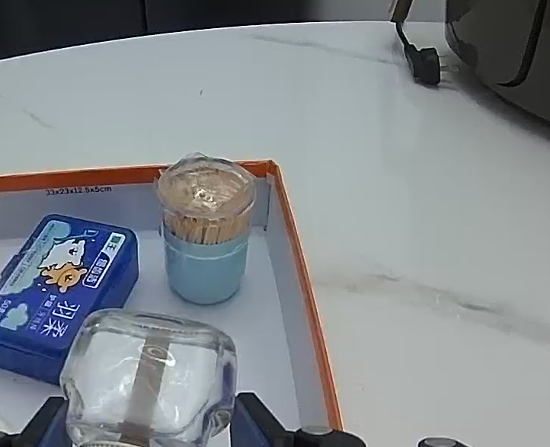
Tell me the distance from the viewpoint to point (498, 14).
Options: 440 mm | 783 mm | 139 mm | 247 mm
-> 440 mm
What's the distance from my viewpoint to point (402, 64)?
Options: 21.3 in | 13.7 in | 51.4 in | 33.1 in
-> 21.3 in
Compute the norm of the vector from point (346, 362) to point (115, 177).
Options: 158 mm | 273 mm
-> 158 mm
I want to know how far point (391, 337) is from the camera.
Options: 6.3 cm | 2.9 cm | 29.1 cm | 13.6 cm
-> 29.1 cm
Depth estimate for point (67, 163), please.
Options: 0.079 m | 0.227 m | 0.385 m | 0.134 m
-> 0.385 m
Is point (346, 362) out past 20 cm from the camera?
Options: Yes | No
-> Yes
